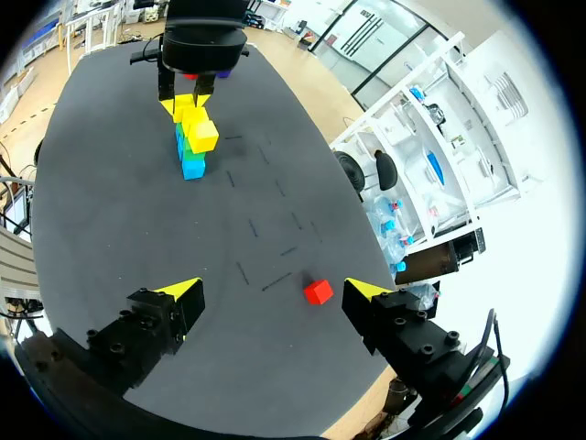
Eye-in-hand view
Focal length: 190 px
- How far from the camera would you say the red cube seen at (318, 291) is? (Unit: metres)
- I'd estimate 0.28 metres.
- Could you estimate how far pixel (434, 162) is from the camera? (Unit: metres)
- That's 1.04 metres.
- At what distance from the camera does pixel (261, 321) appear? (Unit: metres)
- That's 0.25 metres.
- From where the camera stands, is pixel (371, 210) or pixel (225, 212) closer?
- It looks like pixel (225, 212) is nearer.
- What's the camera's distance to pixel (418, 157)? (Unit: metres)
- Around 1.07 metres.
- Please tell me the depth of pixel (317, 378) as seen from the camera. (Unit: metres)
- Estimated at 0.25 metres.
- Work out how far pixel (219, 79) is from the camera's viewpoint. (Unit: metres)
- Roughly 0.39 metres from the viewpoint.
